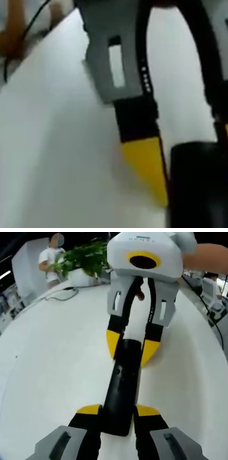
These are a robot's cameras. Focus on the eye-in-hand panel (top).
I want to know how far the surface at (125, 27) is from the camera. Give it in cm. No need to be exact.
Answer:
12
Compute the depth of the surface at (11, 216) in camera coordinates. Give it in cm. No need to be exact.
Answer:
18
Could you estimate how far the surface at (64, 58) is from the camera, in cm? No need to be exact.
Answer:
38
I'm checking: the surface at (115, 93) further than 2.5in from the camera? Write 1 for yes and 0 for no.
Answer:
1
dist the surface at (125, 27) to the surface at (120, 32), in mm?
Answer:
3
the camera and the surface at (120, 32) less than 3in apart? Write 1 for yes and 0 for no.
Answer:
0
